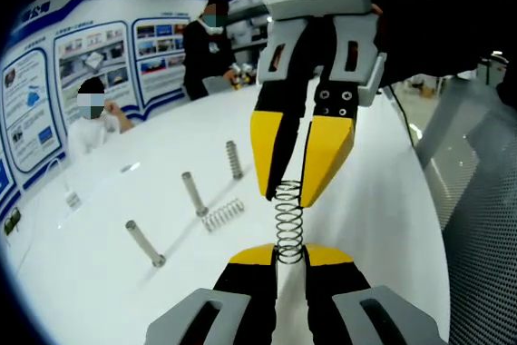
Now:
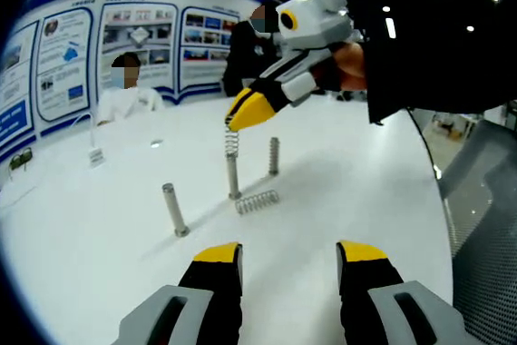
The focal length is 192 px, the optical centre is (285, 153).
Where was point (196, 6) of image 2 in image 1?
[144, 17]
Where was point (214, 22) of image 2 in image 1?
[165, 28]
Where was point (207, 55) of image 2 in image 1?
[164, 64]
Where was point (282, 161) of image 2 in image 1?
[243, 162]
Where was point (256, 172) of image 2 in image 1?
[220, 180]
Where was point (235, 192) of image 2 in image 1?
[201, 209]
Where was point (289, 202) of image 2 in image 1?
[256, 206]
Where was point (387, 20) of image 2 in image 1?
out of view
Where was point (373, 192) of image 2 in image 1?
[346, 176]
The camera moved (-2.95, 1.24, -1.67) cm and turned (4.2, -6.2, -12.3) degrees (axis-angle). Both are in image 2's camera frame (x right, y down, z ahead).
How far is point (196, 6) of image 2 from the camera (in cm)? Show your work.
Same point in image 1: (144, 17)
Lens distortion: too large to triangulate
Estimated depth ≈ 166.3 cm
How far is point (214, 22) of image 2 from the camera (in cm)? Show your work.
Same point in image 1: (165, 28)
Lens distortion: too large to triangulate
Estimated depth ≈ 198.4 cm
